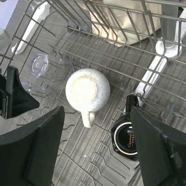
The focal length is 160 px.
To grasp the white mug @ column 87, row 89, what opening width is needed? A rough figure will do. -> 4 inches
